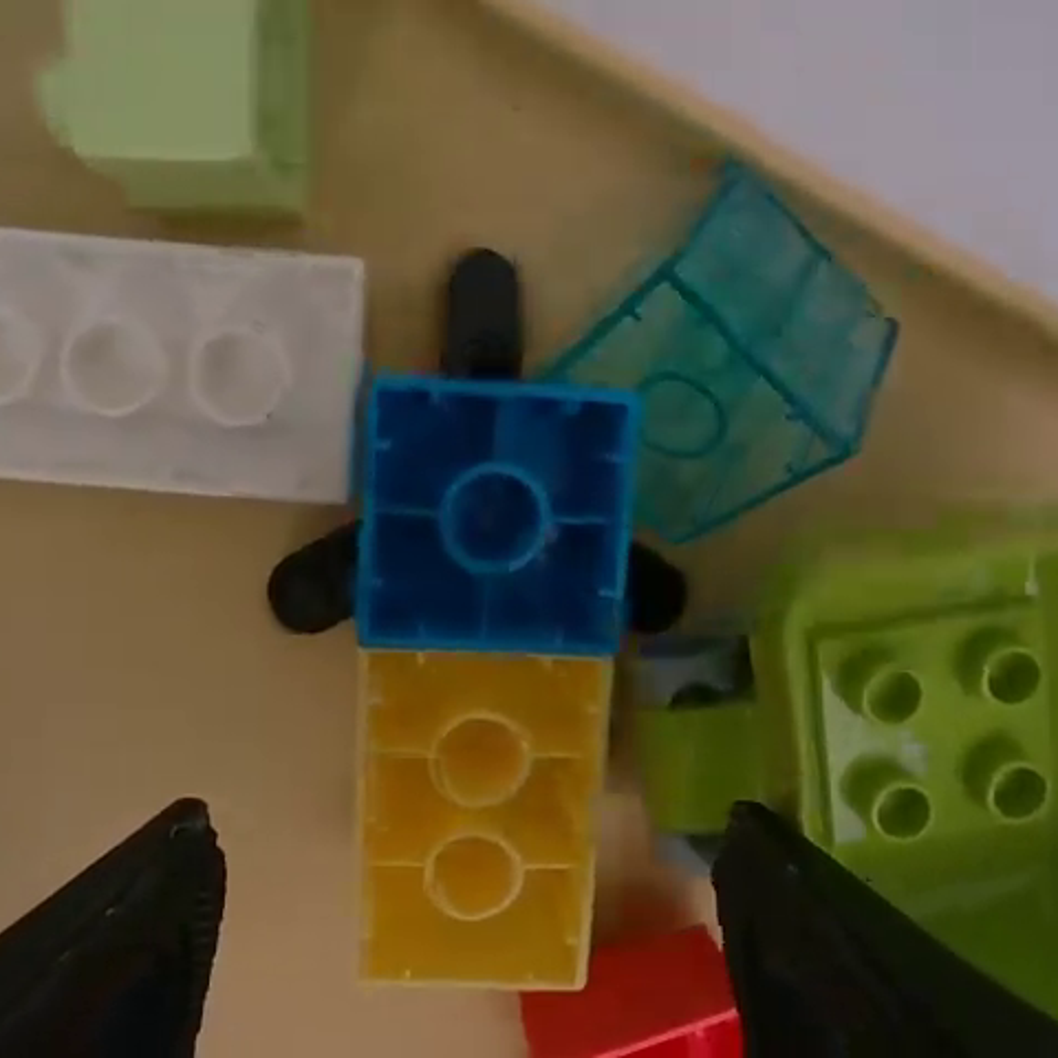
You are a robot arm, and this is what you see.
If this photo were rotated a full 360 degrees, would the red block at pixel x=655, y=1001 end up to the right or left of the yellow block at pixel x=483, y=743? right
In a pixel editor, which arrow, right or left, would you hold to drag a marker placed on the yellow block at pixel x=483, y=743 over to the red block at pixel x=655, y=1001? right
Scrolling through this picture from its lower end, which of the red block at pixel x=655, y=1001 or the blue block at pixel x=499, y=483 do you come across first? the red block
